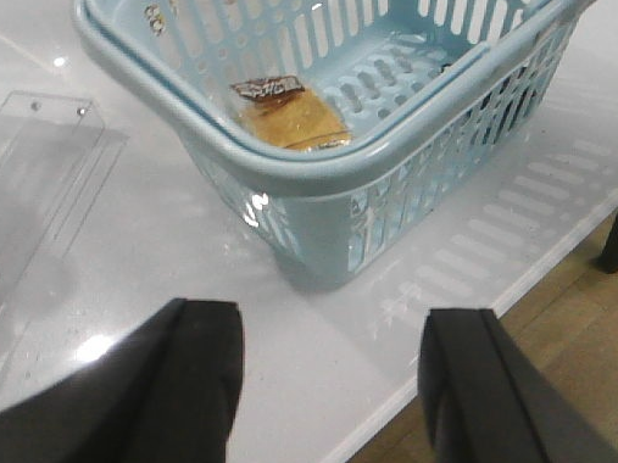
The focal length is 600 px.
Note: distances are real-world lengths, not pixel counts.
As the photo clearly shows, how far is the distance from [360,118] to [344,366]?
21.6 centimetres

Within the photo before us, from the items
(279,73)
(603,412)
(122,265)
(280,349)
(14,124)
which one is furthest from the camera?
(603,412)

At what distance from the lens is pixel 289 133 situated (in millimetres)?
452

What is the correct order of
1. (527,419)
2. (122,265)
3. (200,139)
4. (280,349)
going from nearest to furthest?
(527,419)
(200,139)
(280,349)
(122,265)

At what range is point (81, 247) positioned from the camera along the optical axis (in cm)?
47.9

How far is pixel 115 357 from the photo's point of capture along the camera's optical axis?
9.3cm

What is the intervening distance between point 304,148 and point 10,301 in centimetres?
24.6

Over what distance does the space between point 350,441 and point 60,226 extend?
28.6cm

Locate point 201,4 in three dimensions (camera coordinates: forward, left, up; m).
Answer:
(0.411, 0.074, 0.157)

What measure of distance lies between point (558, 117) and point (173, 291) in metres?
0.35

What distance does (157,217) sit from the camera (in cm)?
48.8

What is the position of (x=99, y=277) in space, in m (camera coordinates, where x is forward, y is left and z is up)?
(0.464, 0.158, -0.034)

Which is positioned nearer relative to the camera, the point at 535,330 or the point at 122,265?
the point at 122,265

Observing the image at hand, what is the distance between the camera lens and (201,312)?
0.375 feet

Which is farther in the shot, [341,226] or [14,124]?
[14,124]

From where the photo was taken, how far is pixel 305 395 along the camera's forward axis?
0.40 metres

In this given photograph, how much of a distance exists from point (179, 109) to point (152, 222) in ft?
0.69

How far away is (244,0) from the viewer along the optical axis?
433mm

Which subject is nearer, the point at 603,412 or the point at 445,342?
the point at 445,342

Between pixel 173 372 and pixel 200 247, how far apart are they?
0.38 m

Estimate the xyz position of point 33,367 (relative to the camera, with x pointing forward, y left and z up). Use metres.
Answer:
(0.429, 0.190, -0.093)

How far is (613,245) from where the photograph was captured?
1.21 m

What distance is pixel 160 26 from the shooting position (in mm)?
398
